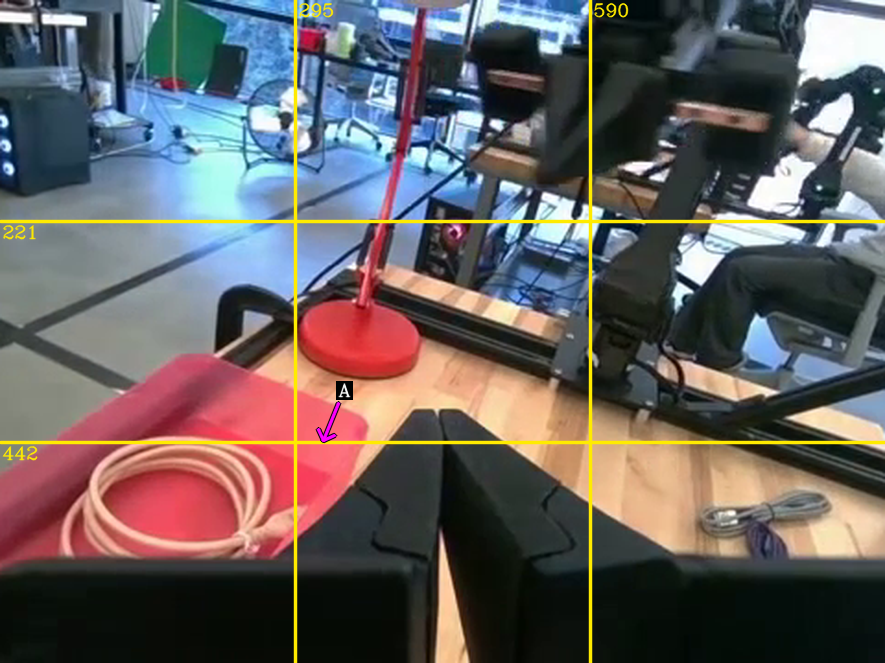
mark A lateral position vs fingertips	7 centimetres left
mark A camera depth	52 centimetres
